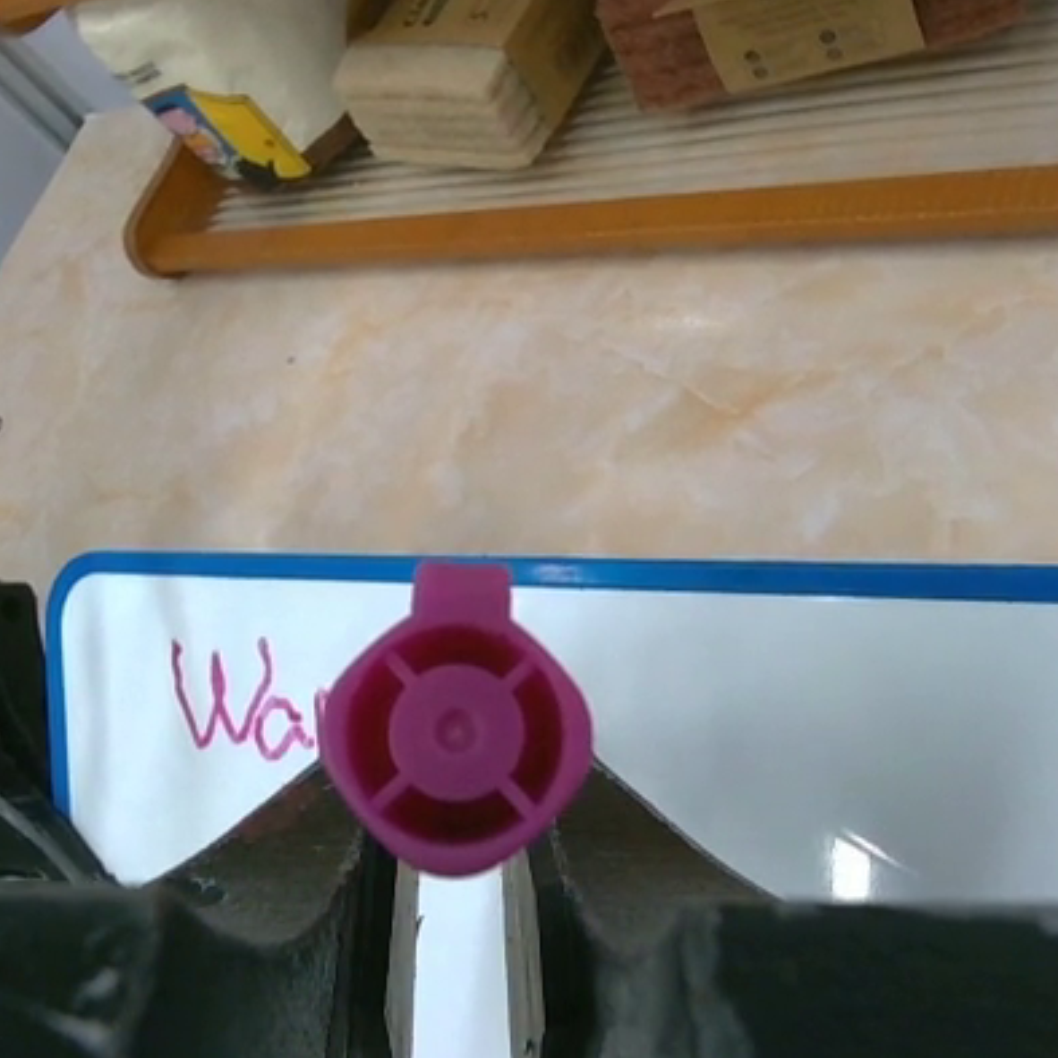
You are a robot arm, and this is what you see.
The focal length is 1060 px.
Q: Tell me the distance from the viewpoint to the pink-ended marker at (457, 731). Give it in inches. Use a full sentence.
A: The pink-ended marker at (457, 731) lies at roughly 2.9in from the camera.
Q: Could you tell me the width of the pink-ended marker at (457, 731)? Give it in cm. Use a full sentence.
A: The width of the pink-ended marker at (457, 731) is 1.7cm.
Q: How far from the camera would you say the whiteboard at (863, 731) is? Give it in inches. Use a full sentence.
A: The distance between the lens and the whiteboard at (863, 731) is 6.9in.
